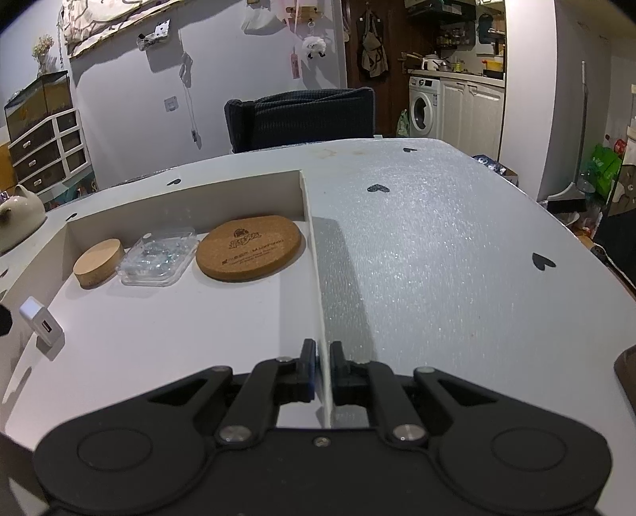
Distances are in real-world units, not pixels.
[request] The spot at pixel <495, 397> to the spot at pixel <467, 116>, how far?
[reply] 228.6 cm
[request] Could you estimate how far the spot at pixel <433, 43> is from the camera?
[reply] 232.4 cm
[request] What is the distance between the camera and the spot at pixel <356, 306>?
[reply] 20.0 cm
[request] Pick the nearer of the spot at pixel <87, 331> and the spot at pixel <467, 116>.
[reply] the spot at pixel <87, 331>
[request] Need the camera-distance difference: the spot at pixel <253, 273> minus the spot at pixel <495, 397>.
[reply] 16.3 cm
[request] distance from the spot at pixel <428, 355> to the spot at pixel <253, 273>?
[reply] 14.1 cm
